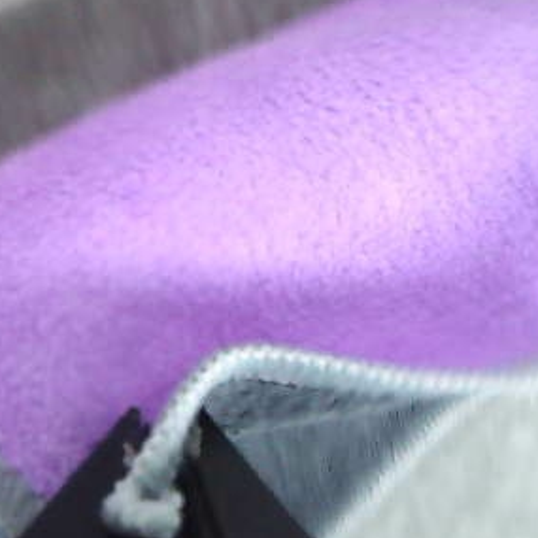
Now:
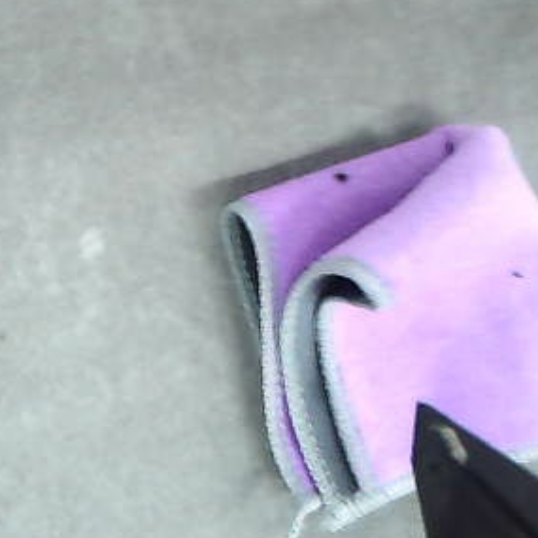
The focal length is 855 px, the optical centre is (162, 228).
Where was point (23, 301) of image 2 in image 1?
out of view
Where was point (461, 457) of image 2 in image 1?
on the gripper
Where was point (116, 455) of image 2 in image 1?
out of view
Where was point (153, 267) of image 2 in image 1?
out of view
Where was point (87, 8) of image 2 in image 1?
out of view
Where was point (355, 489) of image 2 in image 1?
out of view
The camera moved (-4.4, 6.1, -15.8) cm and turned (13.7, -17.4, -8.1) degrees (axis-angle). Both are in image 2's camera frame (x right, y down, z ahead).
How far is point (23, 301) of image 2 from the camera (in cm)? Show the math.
Same point in image 1: out of view, so can't triangulate
Depth ≈ 29.1 cm
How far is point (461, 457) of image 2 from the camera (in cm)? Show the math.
Same point in image 1: it moves with the camera, so can't triangulate
Depth ≈ 10.9 cm
